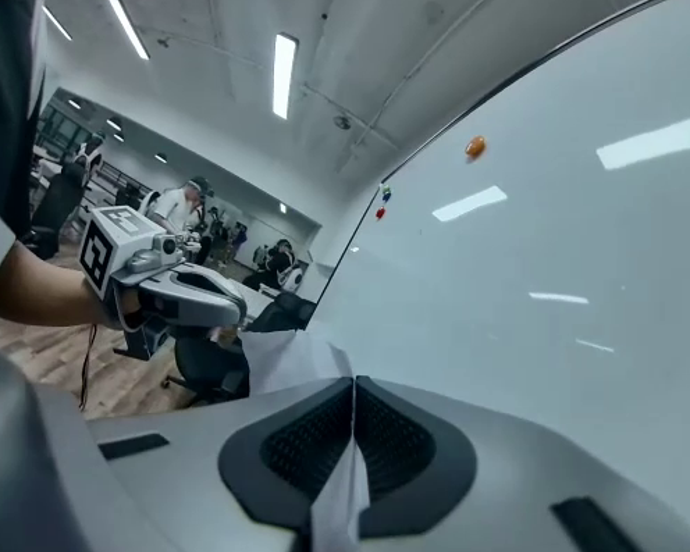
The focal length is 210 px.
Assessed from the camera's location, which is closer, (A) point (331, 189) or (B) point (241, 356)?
(B) point (241, 356)

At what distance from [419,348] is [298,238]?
15.728 feet

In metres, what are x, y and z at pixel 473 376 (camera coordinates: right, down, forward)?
(0.072, 0.057, 0.100)

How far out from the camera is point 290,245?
3.841m

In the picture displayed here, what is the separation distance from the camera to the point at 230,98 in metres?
2.978

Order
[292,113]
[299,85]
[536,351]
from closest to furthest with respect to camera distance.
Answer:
[536,351] → [299,85] → [292,113]

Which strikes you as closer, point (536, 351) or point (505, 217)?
point (536, 351)

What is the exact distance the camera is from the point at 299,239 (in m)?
4.739

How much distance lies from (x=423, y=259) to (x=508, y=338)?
0.440 ft

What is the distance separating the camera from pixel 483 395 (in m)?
0.088

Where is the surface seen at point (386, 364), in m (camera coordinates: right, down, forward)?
(0.038, 0.084, 0.185)

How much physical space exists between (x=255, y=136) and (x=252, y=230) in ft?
6.379

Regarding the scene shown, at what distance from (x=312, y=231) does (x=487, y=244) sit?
15.386ft

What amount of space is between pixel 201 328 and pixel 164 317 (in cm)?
4.7

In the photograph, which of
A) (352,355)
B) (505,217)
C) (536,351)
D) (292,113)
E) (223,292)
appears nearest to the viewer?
(536,351)

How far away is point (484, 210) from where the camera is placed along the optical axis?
0.153m

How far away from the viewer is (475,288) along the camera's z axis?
130mm

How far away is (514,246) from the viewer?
11.2 centimetres

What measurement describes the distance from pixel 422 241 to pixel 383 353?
13.5 cm

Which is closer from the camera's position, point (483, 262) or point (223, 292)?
point (483, 262)

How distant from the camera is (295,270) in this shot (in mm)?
3628

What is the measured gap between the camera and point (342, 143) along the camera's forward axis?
2.783 meters

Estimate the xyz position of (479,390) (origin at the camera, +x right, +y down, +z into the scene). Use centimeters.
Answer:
(7.1, 6.2, 9.2)
